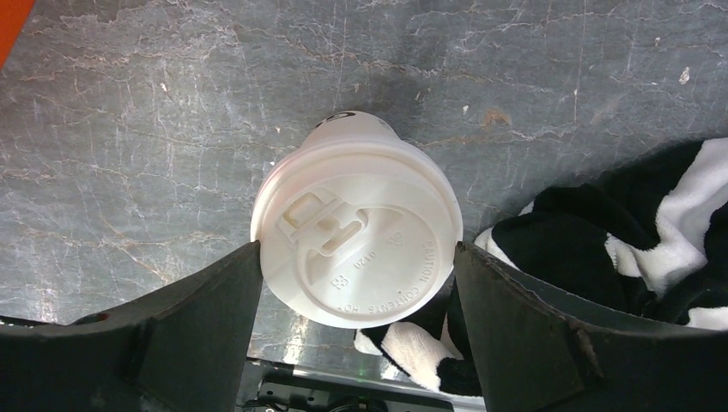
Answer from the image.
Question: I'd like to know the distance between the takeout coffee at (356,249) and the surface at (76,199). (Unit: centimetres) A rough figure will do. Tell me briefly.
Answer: 23 centimetres

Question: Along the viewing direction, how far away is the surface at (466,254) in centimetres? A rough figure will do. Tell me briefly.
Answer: Roughly 13 centimetres from the viewpoint.

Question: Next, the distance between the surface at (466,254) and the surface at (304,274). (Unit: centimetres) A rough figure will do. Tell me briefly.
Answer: approx 6 centimetres

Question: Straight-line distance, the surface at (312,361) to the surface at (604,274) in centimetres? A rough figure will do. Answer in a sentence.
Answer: The distance is about 25 centimetres.

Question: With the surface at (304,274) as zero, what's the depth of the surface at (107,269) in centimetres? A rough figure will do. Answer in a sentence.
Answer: The surface at (107,269) is 14 centimetres farther back.

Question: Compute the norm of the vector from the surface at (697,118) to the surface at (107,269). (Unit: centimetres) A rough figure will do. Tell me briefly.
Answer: Looks like 44 centimetres.

